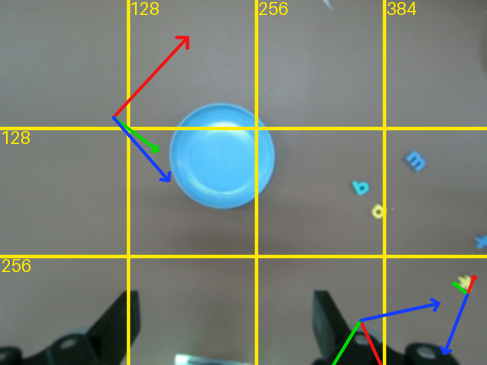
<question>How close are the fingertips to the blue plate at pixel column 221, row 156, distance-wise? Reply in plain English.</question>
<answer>Roughly 16.9 inches.</answer>
